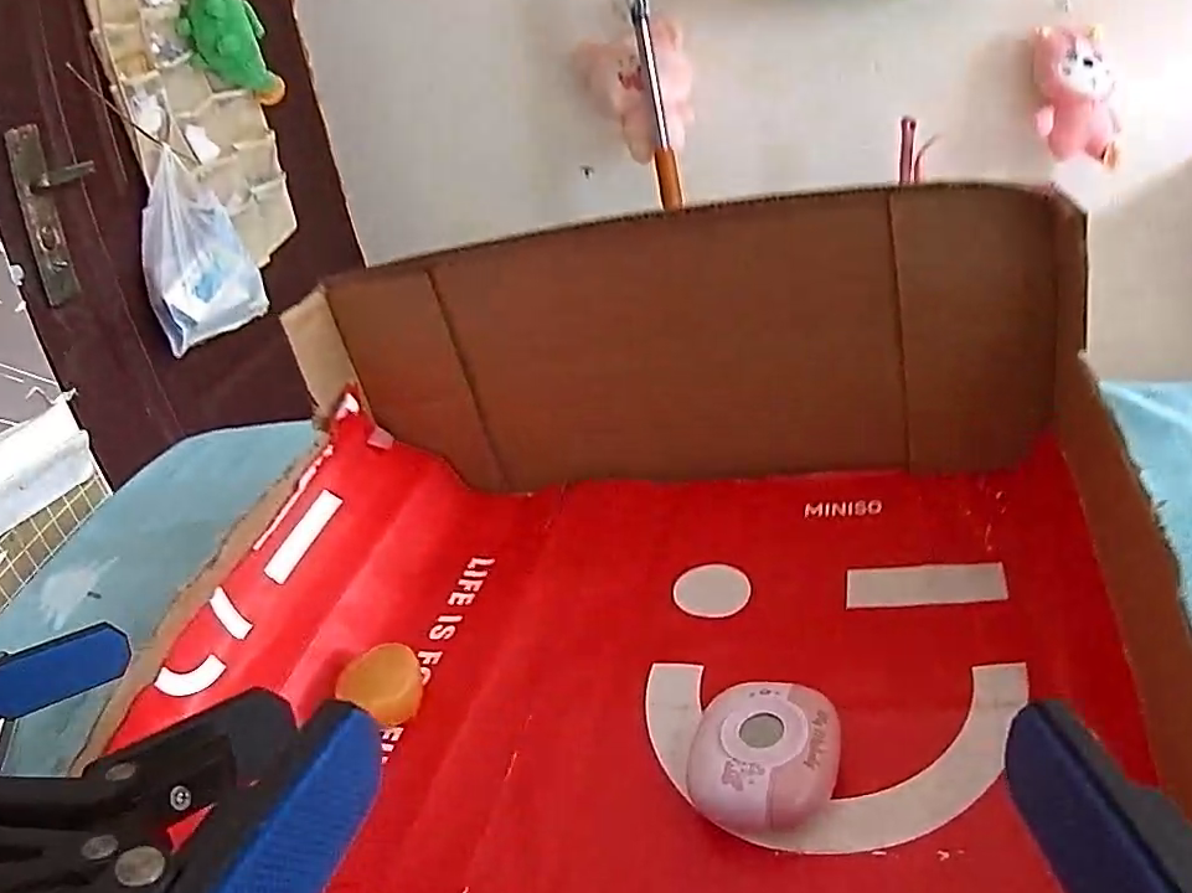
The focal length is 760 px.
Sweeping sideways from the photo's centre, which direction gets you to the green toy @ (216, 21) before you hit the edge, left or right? left
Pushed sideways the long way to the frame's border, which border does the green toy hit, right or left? right
